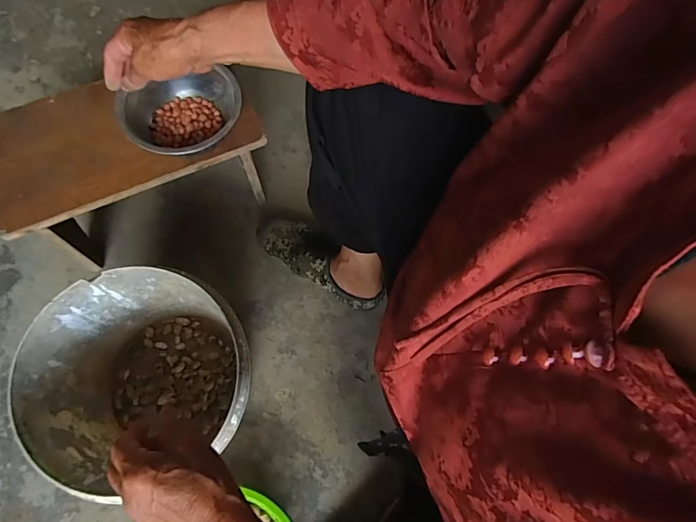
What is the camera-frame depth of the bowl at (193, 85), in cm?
58.2
